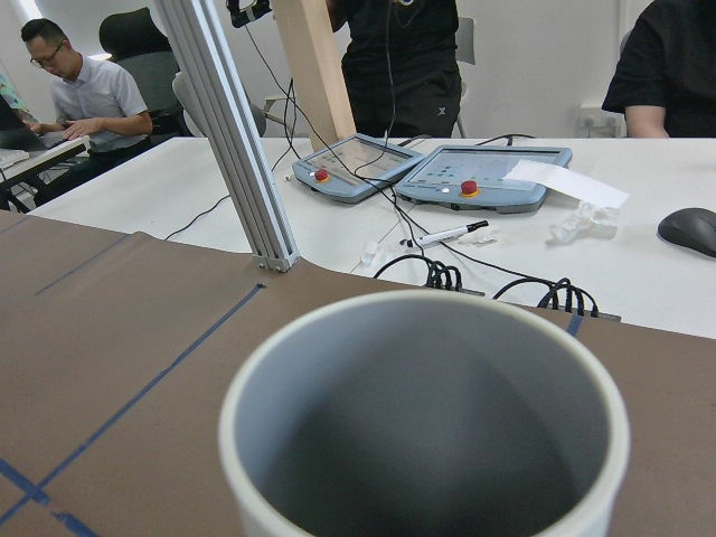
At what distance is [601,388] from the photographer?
10.9 centimetres

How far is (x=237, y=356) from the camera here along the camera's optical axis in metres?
0.60

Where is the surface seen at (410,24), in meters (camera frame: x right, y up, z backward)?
(0.139, 0.668, -1.423)

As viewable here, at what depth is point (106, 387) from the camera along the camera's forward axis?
1.983ft

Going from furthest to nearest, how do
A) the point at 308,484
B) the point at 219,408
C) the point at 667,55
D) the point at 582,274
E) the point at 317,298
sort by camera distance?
the point at 667,55 > the point at 582,274 > the point at 317,298 > the point at 219,408 > the point at 308,484

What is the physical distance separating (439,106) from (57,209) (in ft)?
3.71

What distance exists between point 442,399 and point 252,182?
20.96 inches

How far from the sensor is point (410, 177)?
41.77 inches

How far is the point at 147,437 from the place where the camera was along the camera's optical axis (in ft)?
1.72

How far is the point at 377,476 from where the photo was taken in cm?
16.0

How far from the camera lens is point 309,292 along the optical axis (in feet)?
2.19

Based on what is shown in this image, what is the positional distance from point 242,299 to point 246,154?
194mm

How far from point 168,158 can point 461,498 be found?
1.69 metres

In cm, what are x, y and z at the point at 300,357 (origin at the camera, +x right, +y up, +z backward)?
(-1.5, -2.3, -13.2)

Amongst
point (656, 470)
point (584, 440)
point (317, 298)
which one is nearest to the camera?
point (584, 440)

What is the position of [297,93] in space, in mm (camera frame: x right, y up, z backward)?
(-161, 446, -1331)

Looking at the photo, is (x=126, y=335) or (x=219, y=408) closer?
(x=219, y=408)

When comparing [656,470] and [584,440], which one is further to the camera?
[656,470]

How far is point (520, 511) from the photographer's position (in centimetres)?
14.1

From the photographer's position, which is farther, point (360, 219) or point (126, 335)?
point (360, 219)

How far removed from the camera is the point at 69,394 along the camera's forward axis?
610 millimetres

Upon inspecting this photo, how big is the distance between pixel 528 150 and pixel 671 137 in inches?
17.78
